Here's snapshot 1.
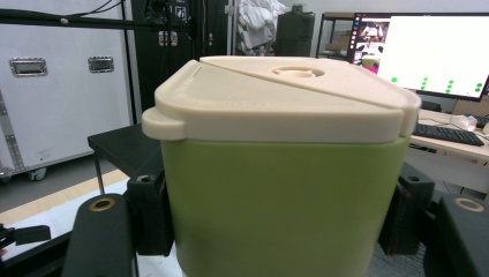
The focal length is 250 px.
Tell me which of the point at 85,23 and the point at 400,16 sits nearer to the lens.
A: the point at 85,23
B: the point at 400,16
A
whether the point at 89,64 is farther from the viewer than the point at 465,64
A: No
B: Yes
B
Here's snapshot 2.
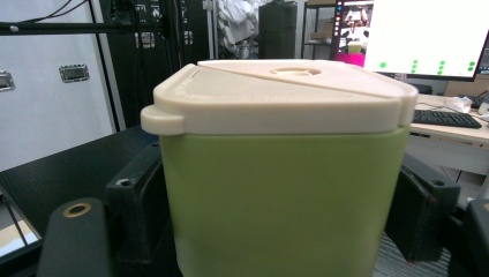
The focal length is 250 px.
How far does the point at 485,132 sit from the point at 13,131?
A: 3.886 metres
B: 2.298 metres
B
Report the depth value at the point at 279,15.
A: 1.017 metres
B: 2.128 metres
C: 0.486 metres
B
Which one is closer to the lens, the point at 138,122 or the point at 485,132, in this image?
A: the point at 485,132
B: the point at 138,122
A
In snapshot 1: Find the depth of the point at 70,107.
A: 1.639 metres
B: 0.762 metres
A
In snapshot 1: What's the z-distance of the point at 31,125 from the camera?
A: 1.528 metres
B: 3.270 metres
A
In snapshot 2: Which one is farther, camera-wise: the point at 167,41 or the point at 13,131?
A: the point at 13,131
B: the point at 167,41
A
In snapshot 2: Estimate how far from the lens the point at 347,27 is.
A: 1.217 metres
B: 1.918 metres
A
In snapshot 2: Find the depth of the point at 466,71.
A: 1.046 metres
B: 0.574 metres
A
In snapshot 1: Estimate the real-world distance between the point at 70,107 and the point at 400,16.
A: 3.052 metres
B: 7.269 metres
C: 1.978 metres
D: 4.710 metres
C
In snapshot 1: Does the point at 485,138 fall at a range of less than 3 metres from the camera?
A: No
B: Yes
B
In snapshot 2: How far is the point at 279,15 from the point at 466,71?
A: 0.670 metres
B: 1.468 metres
B
